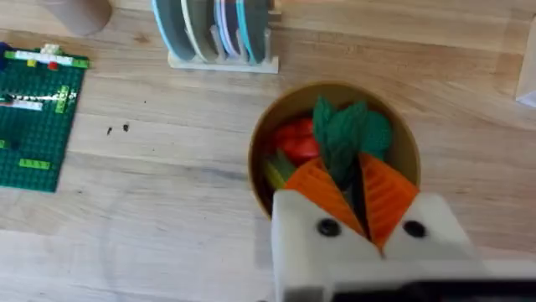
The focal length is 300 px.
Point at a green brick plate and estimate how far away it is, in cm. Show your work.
Location: (38, 113)
Endpoints: (40, 190), (45, 45)
Apparent size = sqrt((45 - 40)^2 + (190 - 45)^2) = 145 px
True size ≈ 17.8 cm
Distance from the camera = focal length * true size / apparent size = 300 * 17.8 / 145 = 36.8 cm
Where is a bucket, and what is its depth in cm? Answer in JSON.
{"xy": [258, 159], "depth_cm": 27.2}
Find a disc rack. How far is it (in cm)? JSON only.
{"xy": [226, 65], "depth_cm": 37.0}
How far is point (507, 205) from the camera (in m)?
0.34
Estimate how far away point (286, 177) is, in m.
0.27
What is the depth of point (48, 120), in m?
0.35
